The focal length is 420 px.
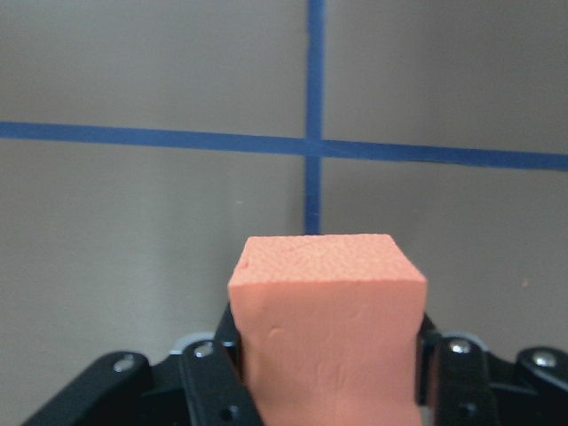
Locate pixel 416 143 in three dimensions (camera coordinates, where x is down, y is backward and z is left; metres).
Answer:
(-0.040, -0.240, -0.072)

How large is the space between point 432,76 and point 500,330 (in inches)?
6.13

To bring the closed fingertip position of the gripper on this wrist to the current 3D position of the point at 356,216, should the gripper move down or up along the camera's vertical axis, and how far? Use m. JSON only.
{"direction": "up", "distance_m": 0.036}

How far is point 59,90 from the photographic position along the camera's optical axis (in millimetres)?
242

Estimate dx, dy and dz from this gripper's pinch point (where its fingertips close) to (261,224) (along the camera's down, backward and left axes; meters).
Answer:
(-0.031, -0.088, 0.029)

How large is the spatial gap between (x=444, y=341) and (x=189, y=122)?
18.6 centimetres

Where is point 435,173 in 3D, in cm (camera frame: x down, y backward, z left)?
(-2.2, -24.1, -8.4)

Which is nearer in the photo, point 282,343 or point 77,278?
point 282,343

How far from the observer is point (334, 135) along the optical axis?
24.0 centimetres

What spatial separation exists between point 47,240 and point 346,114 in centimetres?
19.5

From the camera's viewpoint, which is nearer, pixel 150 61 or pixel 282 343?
pixel 282 343

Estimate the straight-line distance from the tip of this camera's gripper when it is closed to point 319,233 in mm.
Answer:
91

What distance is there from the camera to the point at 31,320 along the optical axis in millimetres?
257

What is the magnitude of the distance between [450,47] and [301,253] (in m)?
0.163

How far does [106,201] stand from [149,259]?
0.043 m

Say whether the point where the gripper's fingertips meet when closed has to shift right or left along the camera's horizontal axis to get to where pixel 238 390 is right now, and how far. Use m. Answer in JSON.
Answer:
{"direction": "left", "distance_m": 0.023}

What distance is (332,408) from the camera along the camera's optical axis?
0.132 m

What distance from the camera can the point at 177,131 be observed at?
9.53 inches

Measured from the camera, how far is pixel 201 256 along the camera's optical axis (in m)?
0.250

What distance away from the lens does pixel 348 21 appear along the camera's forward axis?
234 mm

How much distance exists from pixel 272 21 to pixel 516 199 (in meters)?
0.174

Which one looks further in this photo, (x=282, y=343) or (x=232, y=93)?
(x=232, y=93)

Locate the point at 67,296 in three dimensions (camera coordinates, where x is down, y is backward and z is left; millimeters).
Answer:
(52, -255, 138)

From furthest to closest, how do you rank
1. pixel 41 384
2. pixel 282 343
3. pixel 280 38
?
1. pixel 41 384
2. pixel 280 38
3. pixel 282 343

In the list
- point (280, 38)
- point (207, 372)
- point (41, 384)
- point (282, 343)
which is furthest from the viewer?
point (41, 384)

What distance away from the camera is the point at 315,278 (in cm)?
12.7

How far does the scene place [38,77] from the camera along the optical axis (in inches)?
9.51
